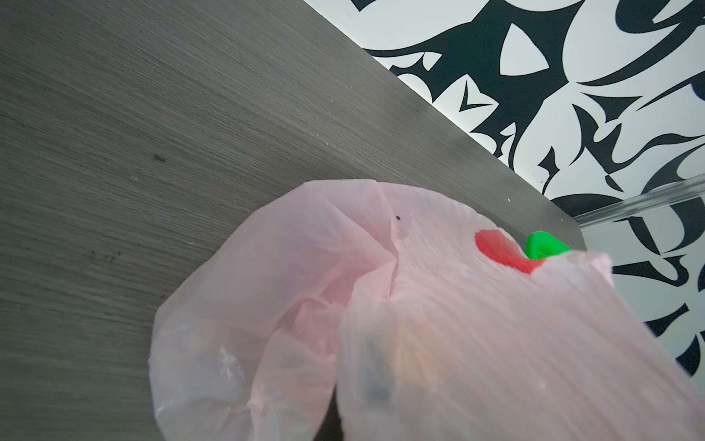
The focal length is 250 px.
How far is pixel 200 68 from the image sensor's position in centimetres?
25.8

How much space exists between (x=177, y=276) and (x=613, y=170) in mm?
926

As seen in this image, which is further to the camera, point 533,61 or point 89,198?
point 533,61

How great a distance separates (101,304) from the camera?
0.16 metres

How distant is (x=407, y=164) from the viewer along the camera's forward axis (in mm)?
395

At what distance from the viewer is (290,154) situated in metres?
0.28

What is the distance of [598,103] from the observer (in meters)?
0.51

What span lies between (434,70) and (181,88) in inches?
17.15

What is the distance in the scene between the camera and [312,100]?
13.00 inches

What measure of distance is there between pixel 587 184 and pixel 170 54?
939 millimetres

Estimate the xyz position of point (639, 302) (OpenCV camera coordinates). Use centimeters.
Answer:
(72.9, 22.4, 64.2)

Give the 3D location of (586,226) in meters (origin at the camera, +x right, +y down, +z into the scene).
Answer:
(0.720, 0.047, 0.787)

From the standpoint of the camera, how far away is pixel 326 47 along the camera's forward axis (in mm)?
387

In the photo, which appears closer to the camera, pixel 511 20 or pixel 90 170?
pixel 90 170

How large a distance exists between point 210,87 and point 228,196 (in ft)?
0.38

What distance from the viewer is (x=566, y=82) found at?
19.09 inches

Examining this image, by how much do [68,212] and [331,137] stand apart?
9.58 inches

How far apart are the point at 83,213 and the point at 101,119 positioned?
0.247 ft

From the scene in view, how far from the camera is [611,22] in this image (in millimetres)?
402

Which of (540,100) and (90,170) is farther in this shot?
(540,100)

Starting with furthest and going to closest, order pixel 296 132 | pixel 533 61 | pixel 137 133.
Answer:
pixel 533 61
pixel 296 132
pixel 137 133

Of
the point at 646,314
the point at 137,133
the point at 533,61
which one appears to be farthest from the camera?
the point at 646,314

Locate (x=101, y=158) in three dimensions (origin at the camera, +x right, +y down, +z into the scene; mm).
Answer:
(-197, -37, 186)
